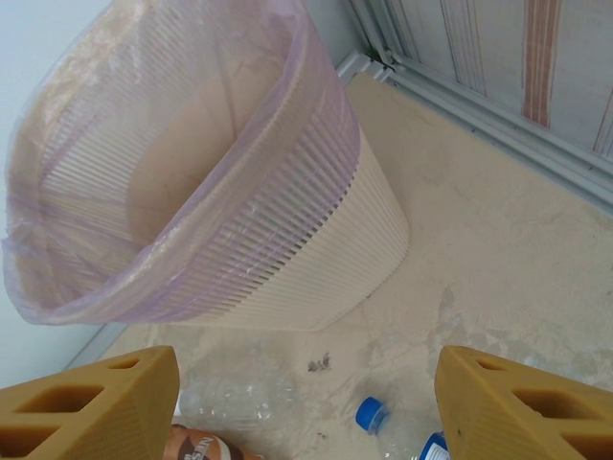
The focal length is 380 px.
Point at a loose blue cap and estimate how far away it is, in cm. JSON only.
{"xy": [372, 415], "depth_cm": 36.3}
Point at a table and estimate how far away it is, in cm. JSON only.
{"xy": [479, 249], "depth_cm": 39.8}
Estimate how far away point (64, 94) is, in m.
0.33
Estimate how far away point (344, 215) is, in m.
0.27
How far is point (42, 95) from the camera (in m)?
0.32
